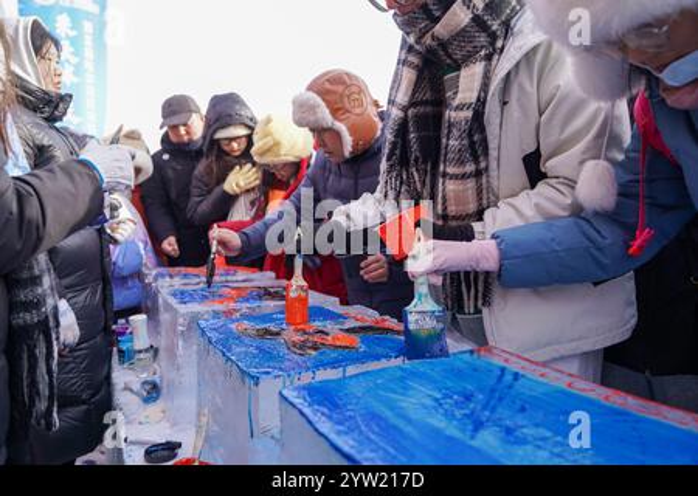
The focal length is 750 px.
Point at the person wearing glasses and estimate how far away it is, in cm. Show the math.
Location: (335, 188)
Edges: (329, 70), (351, 303)
Span in the image = sqrt((351 - 329)^2 + (303 - 70)^2) = 234 px
Physical span ≈ 76.3 cm
Depth = focal length * physical span / span in the image = 750 * 76.3 / 234 = 244.6 cm
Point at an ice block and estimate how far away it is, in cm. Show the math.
Location: (266, 375)
Edges: (208, 411), (399, 337)
Span in the image = sqrt((399 - 208)^2 + (411 - 337)^2) = 205 px
Physical span ≈ 36.8 cm
Depth = focal length * physical span / span in the image = 750 * 36.8 / 205 = 134.6 cm
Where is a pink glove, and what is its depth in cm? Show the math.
Location: (455, 259)
Edges: (405, 264), (498, 253)
Span in the image = sqrt((498 - 405)^2 + (264 - 253)^2) = 94 px
Physical span ≈ 18.5 cm
Depth = focal length * physical span / span in the image = 750 * 18.5 / 94 = 147.6 cm
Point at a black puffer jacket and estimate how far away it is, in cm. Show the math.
Location: (79, 296)
Edges: (45, 92), (86, 451)
Span in the image = sqrt((86 - 45)^2 + (451 - 92)^2) = 361 px
Physical span ≈ 105.7 cm
Depth = focal length * physical span / span in the image = 750 * 105.7 / 361 = 219.6 cm
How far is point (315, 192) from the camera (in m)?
2.621
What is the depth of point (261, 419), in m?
1.266
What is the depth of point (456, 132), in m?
1.580
